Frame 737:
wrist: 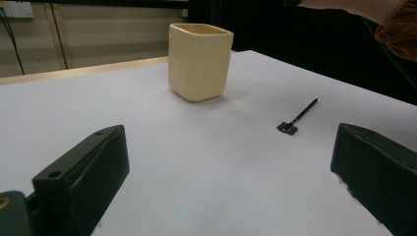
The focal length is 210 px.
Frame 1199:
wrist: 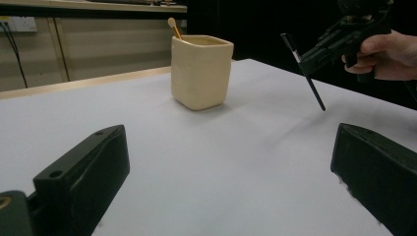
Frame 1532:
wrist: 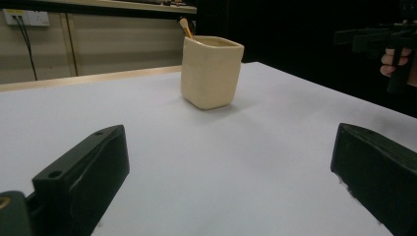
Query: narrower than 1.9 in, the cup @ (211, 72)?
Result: no
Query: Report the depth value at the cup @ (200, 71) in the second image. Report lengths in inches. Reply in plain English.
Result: Looks like 12.8 in.
